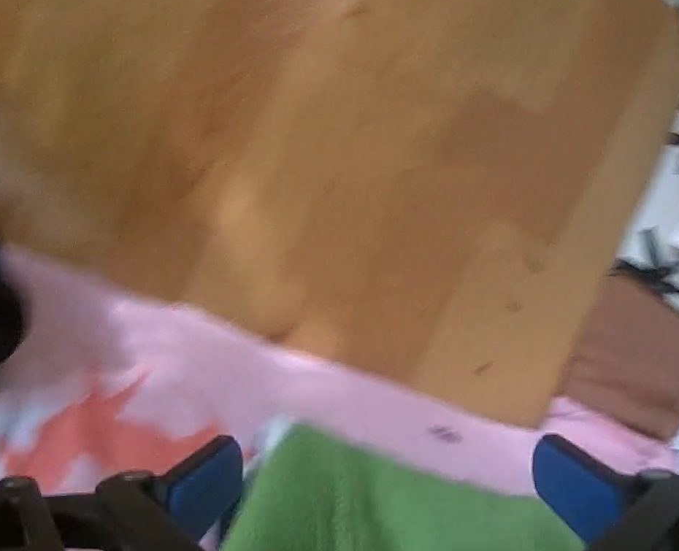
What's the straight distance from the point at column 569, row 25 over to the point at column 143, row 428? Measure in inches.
22.5 inches
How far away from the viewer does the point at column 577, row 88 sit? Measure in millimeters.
544 millimeters
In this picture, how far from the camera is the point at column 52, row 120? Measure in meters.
0.468 meters
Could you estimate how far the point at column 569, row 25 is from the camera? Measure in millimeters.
515 millimeters
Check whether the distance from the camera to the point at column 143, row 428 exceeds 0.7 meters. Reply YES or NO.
NO
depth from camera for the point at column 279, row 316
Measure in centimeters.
57.1 centimeters
